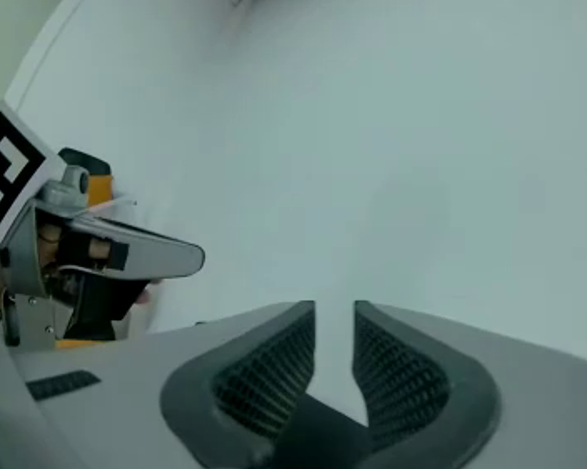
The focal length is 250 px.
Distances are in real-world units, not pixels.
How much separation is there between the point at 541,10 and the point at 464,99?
395 millimetres

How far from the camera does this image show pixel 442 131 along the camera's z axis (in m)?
0.517

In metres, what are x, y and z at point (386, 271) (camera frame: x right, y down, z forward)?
(0.218, 0.093, 0.586)

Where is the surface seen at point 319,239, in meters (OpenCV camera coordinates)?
(0.073, 0.015, 0.724)

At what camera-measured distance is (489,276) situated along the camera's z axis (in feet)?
1.424

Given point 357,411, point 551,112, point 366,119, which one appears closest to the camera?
point 551,112

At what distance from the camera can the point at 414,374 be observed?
0.071 meters

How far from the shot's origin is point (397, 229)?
1.894 ft

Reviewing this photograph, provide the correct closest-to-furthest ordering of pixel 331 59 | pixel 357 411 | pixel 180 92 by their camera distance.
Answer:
pixel 357 411, pixel 331 59, pixel 180 92

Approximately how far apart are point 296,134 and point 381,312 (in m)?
0.839

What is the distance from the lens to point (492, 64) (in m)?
0.426

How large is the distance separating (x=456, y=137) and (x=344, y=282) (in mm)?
464

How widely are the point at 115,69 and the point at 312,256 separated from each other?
1.515 metres

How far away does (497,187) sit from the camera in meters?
0.430

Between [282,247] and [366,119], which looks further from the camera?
[282,247]

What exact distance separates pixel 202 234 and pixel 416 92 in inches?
39.69

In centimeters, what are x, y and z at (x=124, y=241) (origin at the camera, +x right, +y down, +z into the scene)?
(-10.2, 0.7, 14.4)

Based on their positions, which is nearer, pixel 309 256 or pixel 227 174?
pixel 309 256

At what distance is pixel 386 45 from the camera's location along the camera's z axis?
0.642 metres

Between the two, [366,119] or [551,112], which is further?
[366,119]

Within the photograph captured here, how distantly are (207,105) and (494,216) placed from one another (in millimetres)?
1514

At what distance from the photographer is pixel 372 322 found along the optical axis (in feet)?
0.308

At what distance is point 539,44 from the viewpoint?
1.100 ft
